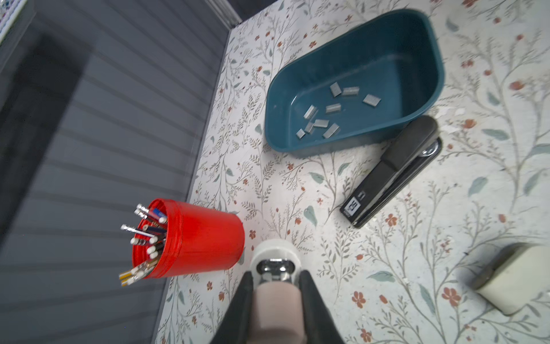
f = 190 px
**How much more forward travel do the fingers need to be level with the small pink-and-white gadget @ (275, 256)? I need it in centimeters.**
0.7 cm

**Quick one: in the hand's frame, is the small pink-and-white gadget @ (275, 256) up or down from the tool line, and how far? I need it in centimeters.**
Up 1.0 cm

